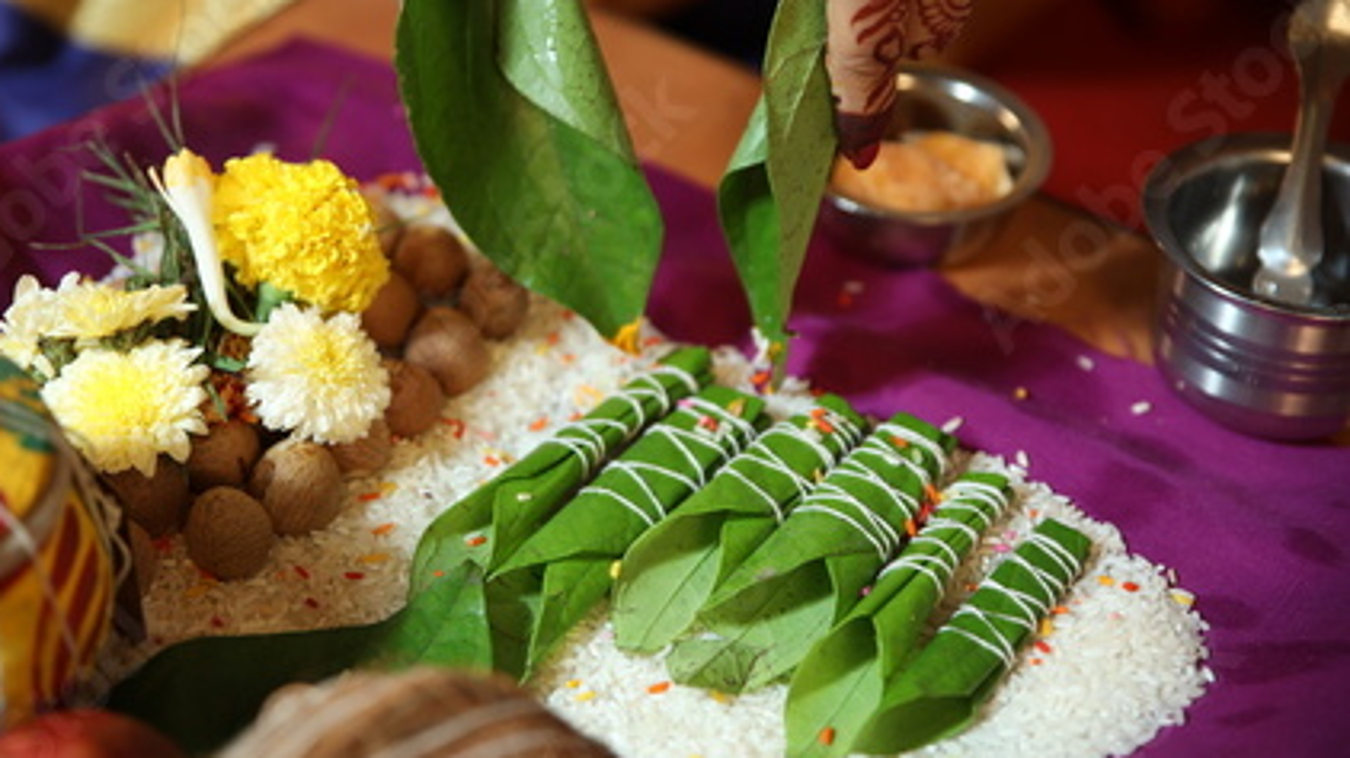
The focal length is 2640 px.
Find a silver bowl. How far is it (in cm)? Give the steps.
Location: (945, 225)
Endpoints: (871, 257), (1012, 94)
Span in pixels = √((1012 − 871)² + (257 − 94)²) = 216 px
Real span ≈ 8.4 cm
Distance from the camera = focal length × real span / span in pixels = 2640 × 8.4 / 216 = 102.7 cm
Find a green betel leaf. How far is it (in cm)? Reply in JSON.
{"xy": [523, 116], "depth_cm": 91.0}
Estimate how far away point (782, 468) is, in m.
0.88
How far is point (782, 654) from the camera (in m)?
0.83
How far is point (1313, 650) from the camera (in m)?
0.85
